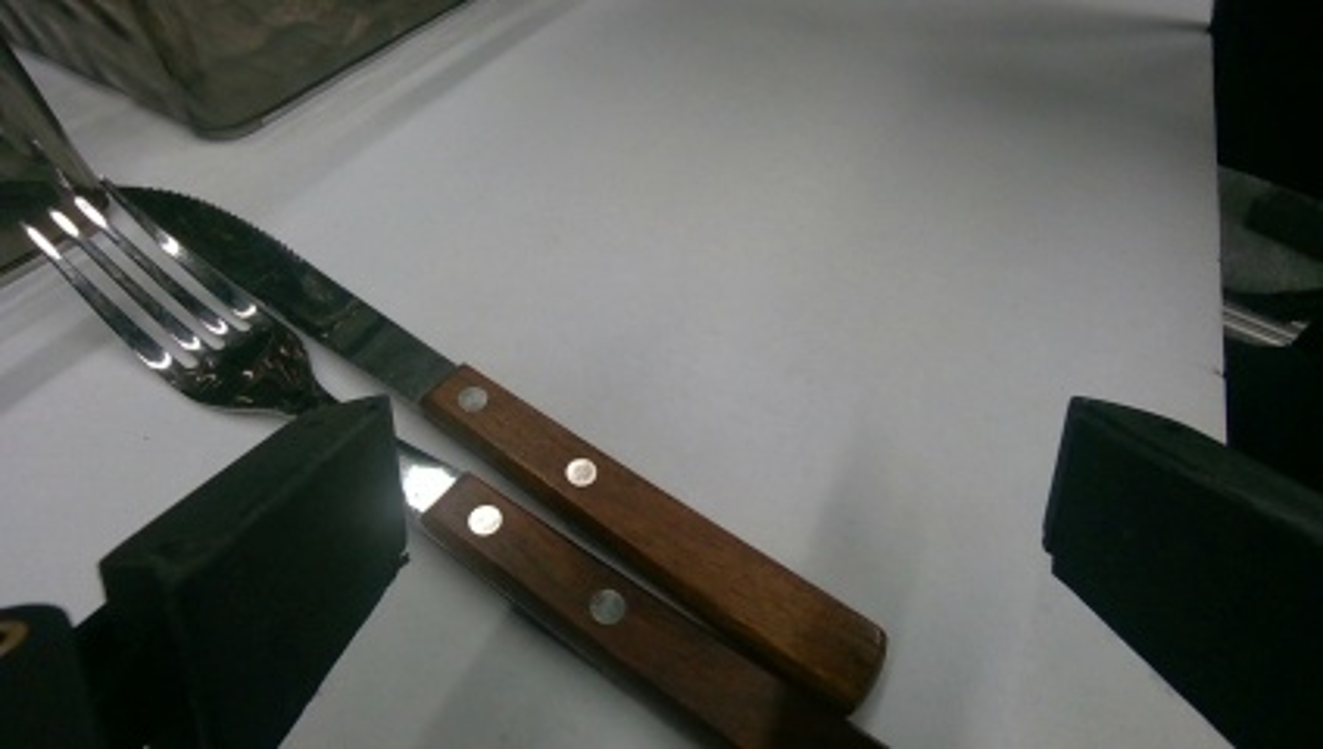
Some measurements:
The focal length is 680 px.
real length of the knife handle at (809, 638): 9.7 cm
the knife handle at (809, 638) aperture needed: 1.3 cm
